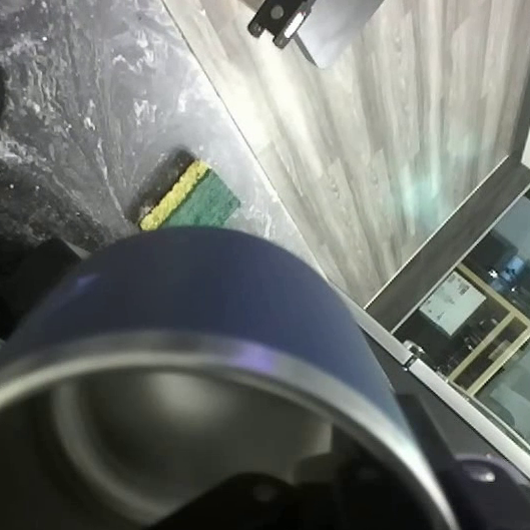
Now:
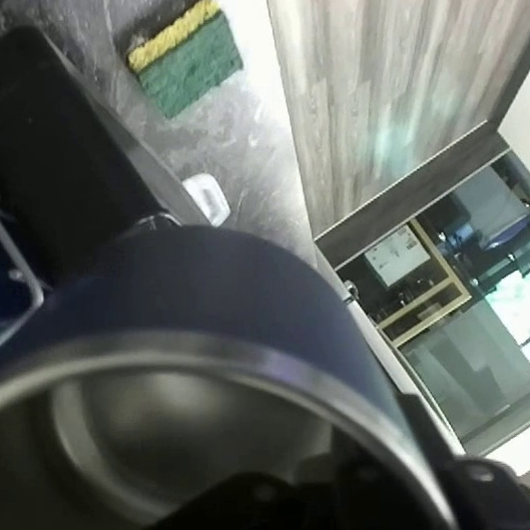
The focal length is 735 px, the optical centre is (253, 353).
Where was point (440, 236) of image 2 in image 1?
[491, 274]
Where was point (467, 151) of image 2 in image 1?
[496, 188]
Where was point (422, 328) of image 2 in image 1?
[496, 368]
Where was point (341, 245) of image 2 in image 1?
[393, 307]
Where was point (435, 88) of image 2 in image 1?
[448, 139]
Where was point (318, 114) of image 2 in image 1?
[339, 191]
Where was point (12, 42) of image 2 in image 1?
[41, 254]
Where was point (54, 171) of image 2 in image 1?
hidden
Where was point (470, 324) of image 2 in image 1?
out of view
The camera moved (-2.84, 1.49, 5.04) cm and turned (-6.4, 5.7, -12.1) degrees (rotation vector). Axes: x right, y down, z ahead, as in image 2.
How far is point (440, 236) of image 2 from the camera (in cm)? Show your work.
In image 1: (491, 274)
Lens distortion: small
Without the rotation = (491, 274) rotated by (6.4, -5.7, 12.1) degrees = (435, 237)
Shift in x = 435 - 440 = -5 px, too small to triangulate
Depth by eye ~ 591.8 cm
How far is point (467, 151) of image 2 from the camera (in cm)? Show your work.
In image 1: (496, 188)
Lens distortion: small
Without the rotation = (496, 188) rotated by (6.4, -5.7, 12.1) degrees = (461, 154)
Shift in x = 461 - 467 = -6 px, too small to triangulate
Depth by eye ~ 536.4 cm
